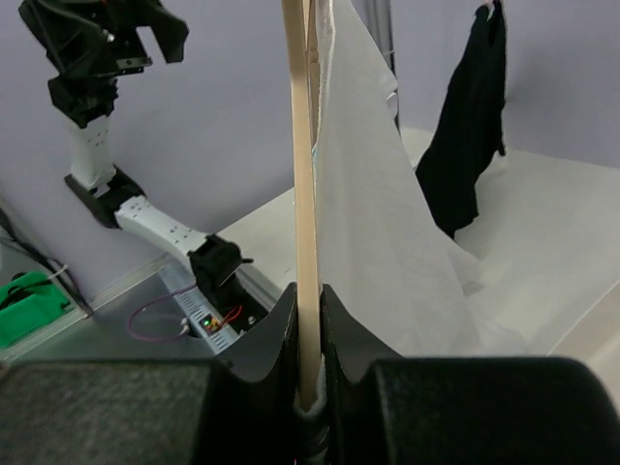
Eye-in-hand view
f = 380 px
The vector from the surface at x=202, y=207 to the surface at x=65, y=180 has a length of 32.6 cm.
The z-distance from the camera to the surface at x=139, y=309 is 82.4 cm.
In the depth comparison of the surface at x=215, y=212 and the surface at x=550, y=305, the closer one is the surface at x=550, y=305.
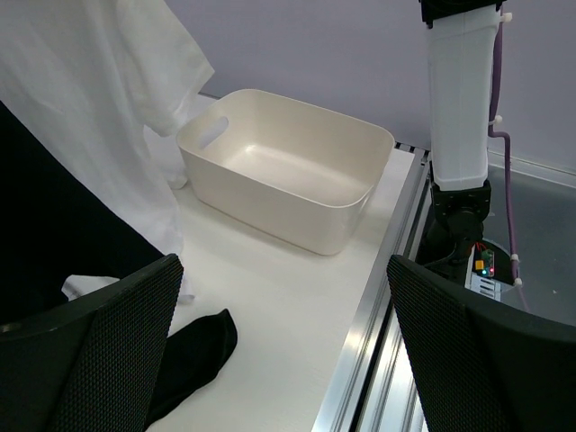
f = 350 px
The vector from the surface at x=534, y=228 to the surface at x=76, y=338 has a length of 65.6 cm.
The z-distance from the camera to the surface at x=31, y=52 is 38.4 cm.
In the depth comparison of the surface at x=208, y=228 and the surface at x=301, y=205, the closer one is the surface at x=301, y=205.
